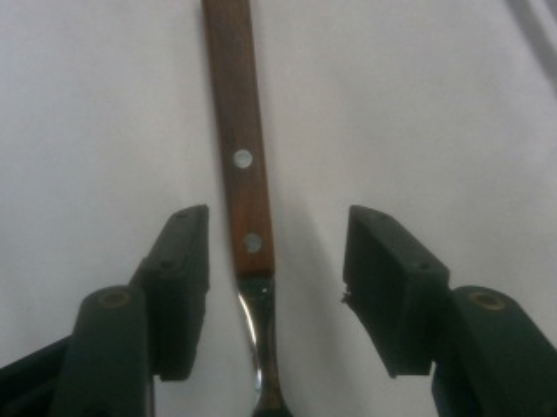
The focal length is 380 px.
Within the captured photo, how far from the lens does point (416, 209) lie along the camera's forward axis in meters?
0.134

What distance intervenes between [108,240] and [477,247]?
0.125 metres

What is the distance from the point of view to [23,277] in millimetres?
118

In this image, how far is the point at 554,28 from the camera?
146 millimetres

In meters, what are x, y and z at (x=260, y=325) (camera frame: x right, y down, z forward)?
(-0.006, 0.037, 0.120)

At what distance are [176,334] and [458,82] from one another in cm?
12.9

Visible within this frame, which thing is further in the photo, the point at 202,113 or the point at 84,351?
the point at 202,113

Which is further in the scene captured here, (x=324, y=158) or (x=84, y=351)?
(x=324, y=158)

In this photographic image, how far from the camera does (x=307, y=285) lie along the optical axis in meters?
0.128

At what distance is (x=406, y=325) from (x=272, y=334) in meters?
0.056

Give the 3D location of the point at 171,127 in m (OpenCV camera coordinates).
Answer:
(-0.037, -0.028, 0.129)

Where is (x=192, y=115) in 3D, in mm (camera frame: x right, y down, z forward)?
(-30, -32, 130)

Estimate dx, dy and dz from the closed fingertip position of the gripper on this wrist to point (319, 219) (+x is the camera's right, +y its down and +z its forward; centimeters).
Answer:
(1.5, -0.3, 1.8)

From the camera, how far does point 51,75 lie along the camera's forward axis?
0.126 m

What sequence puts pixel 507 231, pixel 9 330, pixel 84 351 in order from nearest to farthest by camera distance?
pixel 84 351 < pixel 9 330 < pixel 507 231

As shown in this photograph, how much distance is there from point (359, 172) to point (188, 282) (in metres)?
0.080

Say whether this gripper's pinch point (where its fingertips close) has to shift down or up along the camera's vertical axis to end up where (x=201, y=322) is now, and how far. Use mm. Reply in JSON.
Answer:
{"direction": "down", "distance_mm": 19}

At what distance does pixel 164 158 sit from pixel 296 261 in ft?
0.187

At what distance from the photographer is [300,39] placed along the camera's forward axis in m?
0.136

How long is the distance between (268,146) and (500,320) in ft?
0.287

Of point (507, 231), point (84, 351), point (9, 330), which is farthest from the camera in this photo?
point (507, 231)

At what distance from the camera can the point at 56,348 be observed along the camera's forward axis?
6.1cm

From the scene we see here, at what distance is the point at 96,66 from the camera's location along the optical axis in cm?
12.8

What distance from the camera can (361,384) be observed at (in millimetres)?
126

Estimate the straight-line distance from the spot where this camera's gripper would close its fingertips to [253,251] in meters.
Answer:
0.011

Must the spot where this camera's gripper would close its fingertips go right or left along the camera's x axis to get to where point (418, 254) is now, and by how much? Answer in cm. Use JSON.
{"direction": "right", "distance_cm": 2.9}

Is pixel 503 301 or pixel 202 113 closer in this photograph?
pixel 503 301
